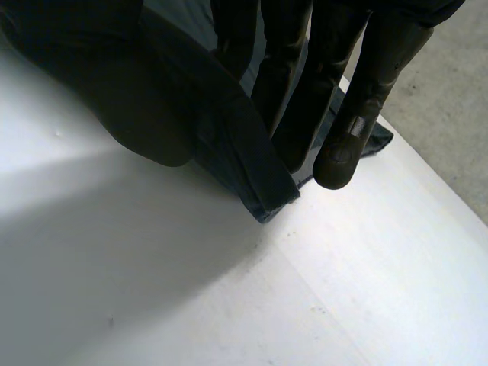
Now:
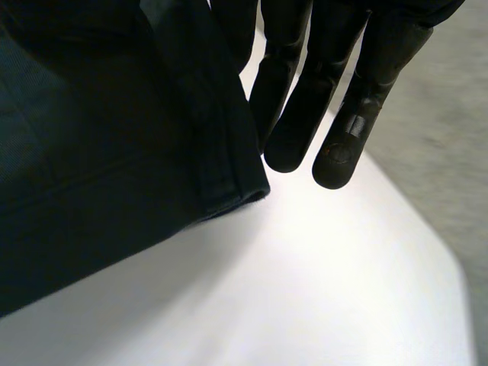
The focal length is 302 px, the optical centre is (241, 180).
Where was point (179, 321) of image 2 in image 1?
[334, 335]
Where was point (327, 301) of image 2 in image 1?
[453, 323]
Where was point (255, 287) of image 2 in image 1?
[389, 301]
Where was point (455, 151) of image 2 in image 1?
out of view
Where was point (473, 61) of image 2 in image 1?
out of view
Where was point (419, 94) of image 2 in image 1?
out of view
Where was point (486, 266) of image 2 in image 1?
out of view
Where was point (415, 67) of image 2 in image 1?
out of view
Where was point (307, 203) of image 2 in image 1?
[405, 214]
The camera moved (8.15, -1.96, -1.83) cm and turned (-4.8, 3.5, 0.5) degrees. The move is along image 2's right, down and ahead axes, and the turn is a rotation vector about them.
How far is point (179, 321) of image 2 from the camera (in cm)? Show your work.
Match in image 1: (334, 335)
Lens distortion: small
With the camera's turn undone = (334, 335) rotated by (4.8, -3.5, -0.5) degrees = (312, 301)
Disparity in x = 312 − 179 = 133 px
Pixels from centre = 312 − 241 = 71 px
Depth = (focal length × move right − pixels from centre × move ahead) / disparity = (302 × 8.15 − 71 × (-1.83)) / 133 = (2461.3 − (-129.93)) / 133 = 2591.23 / 133 = 19.5 cm
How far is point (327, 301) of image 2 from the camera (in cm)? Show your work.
Match in image 1: (453, 323)
Lens distortion: small
With the camera's turn undone = (453, 323) rotated by (4.8, -3.5, -0.5) degrees = (421, 287)
Disparity in x = 421 − 327 = 94 px
Pixels from centre = 421 − 241 = 180 px
Depth = (focal length × move right − pixels from centre × move ahead) / disparity = (302 × 8.15 − 180 × (-1.83)) / 94 = (2461.3 − (-329.4)) / 94 = 2790.7 / 94 = 29.7 cm
